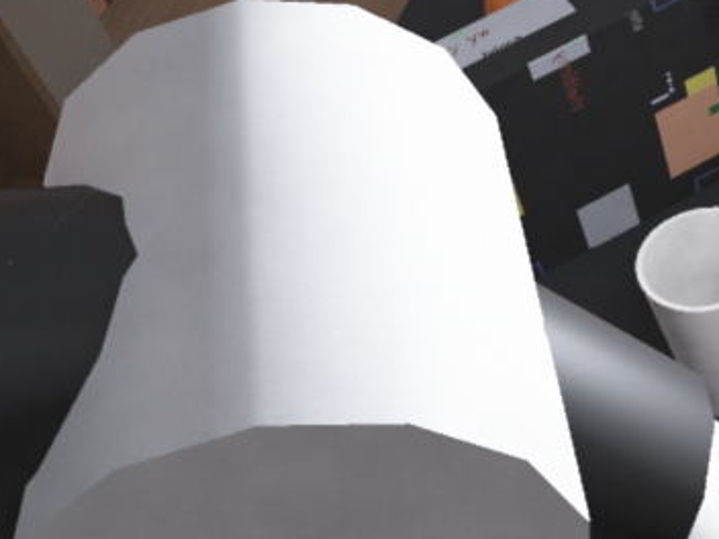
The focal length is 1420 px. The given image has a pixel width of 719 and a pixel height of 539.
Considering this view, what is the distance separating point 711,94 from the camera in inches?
33.88

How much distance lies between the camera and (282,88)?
0.250 metres

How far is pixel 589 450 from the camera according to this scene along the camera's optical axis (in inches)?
9.53

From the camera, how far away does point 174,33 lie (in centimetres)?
26.7

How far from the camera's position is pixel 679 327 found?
72.8cm

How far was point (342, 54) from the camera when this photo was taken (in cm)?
25.9

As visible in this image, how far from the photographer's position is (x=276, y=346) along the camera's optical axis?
20.8 centimetres

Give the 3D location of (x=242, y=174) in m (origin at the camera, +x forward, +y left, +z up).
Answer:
(0.234, 0.019, 0.015)

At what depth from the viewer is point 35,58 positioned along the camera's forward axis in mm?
2510

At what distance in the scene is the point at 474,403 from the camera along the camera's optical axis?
211 millimetres
